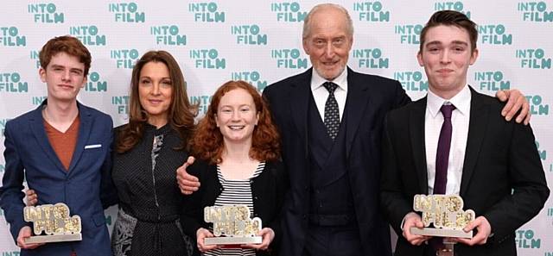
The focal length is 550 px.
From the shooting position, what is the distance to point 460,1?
2.91m

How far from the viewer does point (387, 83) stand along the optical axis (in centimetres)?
241

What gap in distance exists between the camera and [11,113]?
303cm

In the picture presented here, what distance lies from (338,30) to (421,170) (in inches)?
27.2

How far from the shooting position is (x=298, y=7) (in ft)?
9.66

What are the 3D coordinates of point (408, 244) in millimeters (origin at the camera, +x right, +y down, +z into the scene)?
(503, 445, 2092)

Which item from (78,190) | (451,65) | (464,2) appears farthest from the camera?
(464,2)

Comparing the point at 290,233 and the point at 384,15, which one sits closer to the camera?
the point at 290,233

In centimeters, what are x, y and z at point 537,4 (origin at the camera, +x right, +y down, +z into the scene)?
(138, -66, 291)

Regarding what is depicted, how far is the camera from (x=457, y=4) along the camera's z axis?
2912mm

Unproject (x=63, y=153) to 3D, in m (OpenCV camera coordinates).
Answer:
(-0.93, 0.11, 2.40)

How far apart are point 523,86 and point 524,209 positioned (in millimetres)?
1242

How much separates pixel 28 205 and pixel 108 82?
866 millimetres

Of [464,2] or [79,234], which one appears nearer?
[79,234]

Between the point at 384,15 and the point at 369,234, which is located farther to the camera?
the point at 384,15

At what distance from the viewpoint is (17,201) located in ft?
8.05

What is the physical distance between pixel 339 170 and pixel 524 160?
2.28ft

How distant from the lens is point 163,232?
2410 mm

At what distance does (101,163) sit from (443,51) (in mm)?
1525

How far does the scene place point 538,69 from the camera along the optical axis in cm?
294

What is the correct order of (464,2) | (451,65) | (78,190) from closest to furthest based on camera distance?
(451,65) → (78,190) → (464,2)

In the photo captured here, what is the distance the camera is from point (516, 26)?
2926mm

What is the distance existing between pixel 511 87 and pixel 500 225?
1.32m
